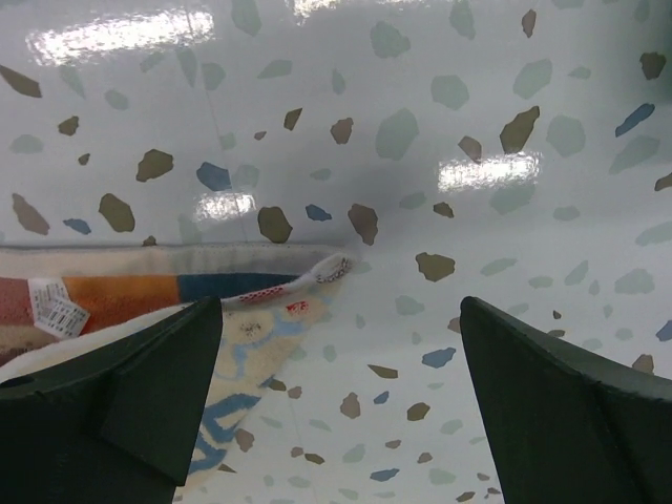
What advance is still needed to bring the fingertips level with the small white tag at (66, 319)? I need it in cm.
Looks like 2.8 centimeters.
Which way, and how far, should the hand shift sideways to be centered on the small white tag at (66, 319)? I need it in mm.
142 millimeters to the left to line up with the small white tag at (66, 319).
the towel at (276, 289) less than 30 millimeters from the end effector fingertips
No
